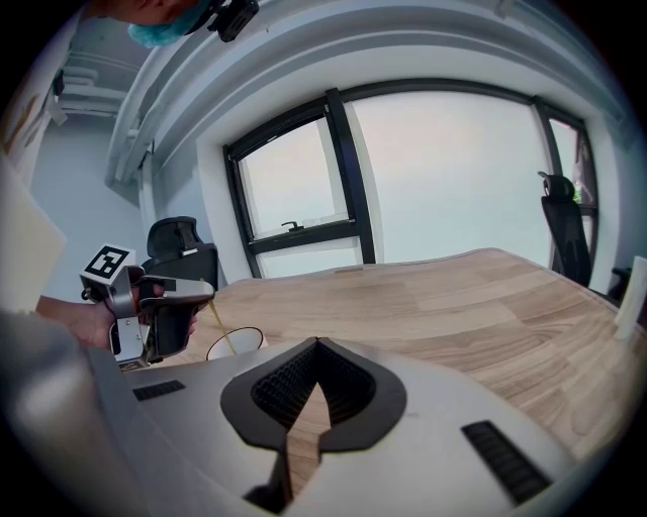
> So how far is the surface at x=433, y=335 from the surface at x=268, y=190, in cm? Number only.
119.4
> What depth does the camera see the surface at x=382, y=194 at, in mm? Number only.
835
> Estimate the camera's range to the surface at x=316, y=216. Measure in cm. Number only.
99.2
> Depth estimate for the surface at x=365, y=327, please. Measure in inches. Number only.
11.1
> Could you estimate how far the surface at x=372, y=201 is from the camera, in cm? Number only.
85.6
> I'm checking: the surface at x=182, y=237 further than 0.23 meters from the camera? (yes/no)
Yes
